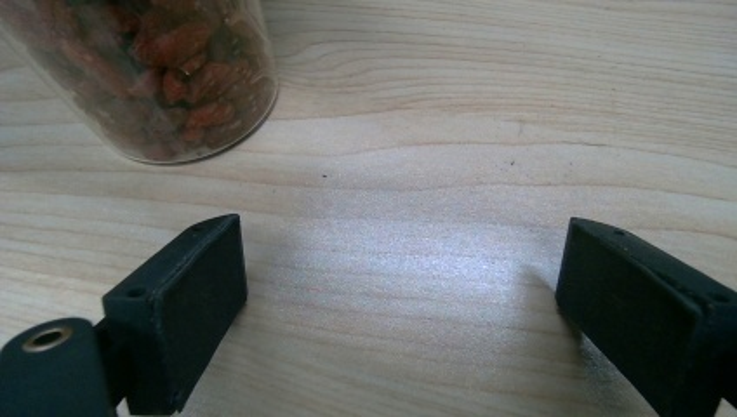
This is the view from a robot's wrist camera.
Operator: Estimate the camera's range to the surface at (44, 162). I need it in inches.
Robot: Its depth is about 6.2 inches.
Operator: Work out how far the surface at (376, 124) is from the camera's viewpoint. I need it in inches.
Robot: It's about 6.4 inches away.
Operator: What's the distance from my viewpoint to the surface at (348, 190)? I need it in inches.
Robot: Maybe 5.8 inches.
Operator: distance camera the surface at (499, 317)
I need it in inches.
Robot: I'd estimate 4.8 inches.
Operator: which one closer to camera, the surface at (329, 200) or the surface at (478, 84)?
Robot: The surface at (329, 200) is closer.
